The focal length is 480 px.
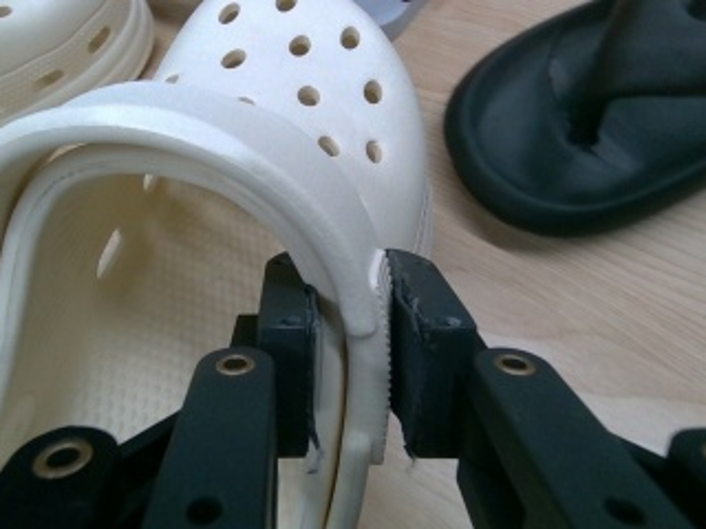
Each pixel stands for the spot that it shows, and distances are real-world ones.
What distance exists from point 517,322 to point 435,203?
0.214 ft

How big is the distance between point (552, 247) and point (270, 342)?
17.2 centimetres

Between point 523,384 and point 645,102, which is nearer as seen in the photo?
point 523,384

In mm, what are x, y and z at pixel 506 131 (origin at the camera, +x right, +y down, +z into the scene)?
(67, -59, 219)

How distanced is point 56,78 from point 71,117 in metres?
0.218

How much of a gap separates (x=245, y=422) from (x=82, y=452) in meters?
0.020

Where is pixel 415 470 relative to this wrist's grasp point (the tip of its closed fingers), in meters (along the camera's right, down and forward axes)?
(0.024, 0.066, 0.063)

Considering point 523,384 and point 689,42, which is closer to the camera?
point 523,384

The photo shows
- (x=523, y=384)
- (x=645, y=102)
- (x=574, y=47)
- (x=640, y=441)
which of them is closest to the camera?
(x=523, y=384)

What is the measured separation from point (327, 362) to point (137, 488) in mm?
38

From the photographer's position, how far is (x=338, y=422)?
0.293 feet

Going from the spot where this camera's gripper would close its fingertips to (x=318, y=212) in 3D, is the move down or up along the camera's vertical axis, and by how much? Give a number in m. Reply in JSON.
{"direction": "up", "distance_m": 0.017}

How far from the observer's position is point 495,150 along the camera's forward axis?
214 millimetres

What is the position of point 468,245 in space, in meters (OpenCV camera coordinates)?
(0.050, -0.008, 0.217)

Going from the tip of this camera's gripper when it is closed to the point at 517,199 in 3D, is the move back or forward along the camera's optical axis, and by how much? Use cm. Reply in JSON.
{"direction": "forward", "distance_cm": 9.0}

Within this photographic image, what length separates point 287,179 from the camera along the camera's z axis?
0.078 metres

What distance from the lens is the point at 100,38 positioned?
0.828ft

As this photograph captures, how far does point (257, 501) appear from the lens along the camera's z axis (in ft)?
0.158

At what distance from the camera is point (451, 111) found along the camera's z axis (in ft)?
0.740

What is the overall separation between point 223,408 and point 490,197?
0.560 feet

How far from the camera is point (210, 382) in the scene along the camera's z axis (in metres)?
0.066

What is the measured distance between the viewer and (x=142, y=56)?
28.0 centimetres

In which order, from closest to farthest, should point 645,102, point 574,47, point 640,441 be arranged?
point 640,441 < point 645,102 < point 574,47

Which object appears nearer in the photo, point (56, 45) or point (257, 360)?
point (257, 360)

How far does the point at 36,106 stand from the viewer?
0.794 feet

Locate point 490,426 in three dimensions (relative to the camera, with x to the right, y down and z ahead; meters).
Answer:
(0.019, 0.022, 0.068)

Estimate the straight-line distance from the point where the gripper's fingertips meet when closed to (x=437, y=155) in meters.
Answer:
0.149
